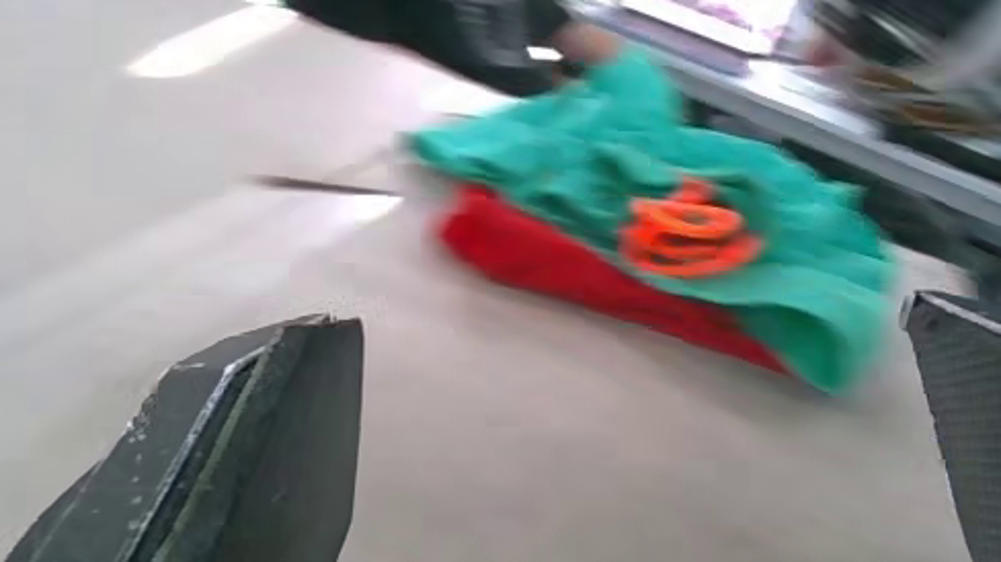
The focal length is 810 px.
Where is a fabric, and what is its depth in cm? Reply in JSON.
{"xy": [522, 253], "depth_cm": 37.7}
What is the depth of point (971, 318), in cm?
8.5
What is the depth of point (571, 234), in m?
0.41
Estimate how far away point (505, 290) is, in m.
0.37
